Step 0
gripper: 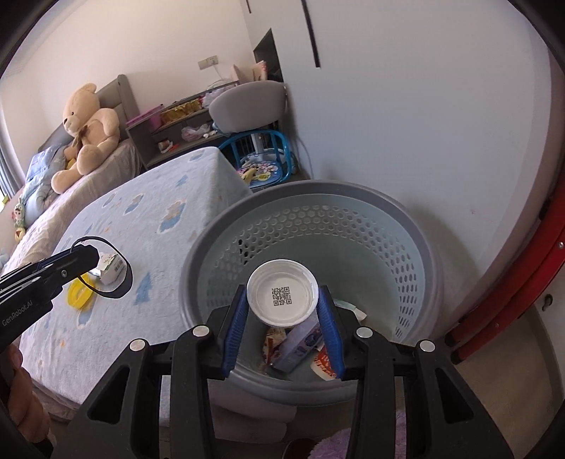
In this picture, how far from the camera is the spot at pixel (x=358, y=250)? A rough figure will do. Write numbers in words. thirty-one centimetres
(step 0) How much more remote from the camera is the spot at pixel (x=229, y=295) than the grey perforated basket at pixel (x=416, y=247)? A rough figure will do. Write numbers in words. eight centimetres
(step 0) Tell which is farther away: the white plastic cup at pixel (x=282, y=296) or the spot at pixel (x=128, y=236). the spot at pixel (x=128, y=236)
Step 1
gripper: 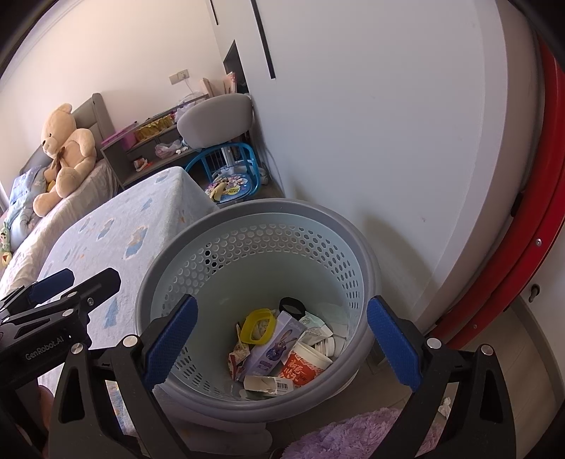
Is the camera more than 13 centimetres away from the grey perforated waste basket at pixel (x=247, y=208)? yes
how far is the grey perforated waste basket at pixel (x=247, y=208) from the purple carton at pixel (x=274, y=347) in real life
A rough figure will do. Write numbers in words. twenty-three centimetres
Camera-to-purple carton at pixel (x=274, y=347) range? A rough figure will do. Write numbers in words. thirty-three centimetres
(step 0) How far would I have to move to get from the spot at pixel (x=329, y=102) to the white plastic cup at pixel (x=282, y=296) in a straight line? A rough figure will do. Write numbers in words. fifty-three centimetres
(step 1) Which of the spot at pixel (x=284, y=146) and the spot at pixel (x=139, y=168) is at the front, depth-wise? the spot at pixel (x=284, y=146)
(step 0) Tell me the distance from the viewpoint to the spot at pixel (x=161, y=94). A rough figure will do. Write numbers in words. one hundred forty-one centimetres
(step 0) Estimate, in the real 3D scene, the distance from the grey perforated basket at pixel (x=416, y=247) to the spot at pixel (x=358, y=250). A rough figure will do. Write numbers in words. twelve centimetres
